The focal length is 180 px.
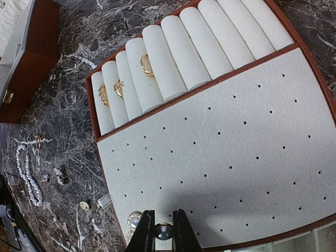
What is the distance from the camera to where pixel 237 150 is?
84 millimetres

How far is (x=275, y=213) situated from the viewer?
0.233 feet

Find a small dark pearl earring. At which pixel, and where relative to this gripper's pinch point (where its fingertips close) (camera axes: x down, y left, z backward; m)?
(163, 232), offset (-0.003, 0.000, 0.020)

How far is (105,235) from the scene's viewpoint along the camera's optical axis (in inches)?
6.24

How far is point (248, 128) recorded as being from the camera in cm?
8.2

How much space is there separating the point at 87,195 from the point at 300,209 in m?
0.19

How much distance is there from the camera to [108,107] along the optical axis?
135mm

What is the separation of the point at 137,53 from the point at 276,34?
0.09 m

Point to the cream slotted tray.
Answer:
(237,136)

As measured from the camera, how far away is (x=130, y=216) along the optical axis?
0.11 m

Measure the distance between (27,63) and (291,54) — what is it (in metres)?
0.30

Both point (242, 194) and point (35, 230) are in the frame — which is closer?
point (242, 194)

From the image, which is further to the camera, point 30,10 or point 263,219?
point 30,10

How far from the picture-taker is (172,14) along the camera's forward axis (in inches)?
4.23

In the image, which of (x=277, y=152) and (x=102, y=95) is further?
(x=102, y=95)

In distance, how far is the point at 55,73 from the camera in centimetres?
22.9

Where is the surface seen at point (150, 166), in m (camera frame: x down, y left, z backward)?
(0.024, 0.008, -0.108)

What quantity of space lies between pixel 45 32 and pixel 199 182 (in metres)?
0.31

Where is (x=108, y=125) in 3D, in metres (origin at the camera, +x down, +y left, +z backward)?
(-0.001, 0.041, -0.132)
